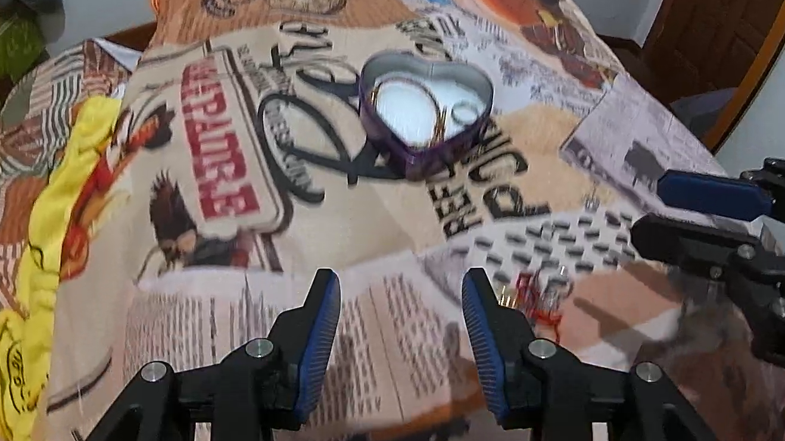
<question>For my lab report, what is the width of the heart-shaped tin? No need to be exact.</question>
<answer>about 3 inches</answer>
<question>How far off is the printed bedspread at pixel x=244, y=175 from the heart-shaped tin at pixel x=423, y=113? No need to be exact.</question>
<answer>about 5 inches</answer>
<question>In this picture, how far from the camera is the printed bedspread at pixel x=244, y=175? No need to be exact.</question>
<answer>about 9 inches</answer>
